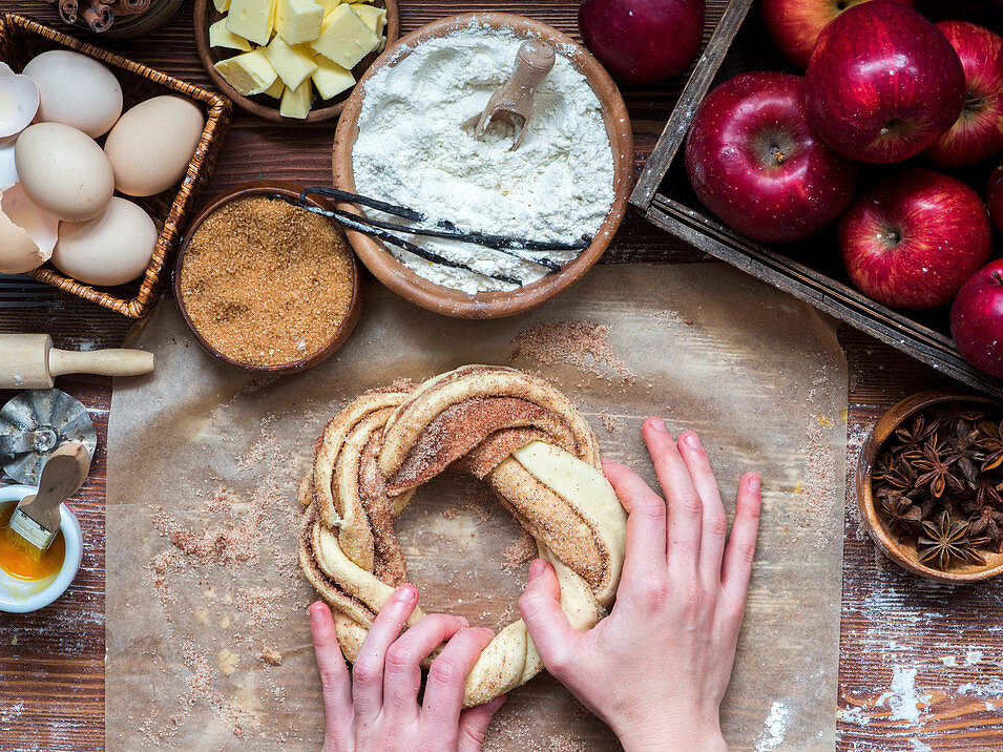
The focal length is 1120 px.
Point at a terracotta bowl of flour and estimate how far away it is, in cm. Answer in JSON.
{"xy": [529, 290], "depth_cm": 56.6}
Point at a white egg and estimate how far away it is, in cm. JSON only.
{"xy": [106, 245], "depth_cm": 55.4}
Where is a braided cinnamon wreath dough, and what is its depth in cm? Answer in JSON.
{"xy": [480, 446], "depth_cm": 57.4}
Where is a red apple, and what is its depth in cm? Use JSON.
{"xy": [765, 160], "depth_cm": 53.2}
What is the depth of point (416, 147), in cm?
56.5
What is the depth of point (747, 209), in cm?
53.1
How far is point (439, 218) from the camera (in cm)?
56.7
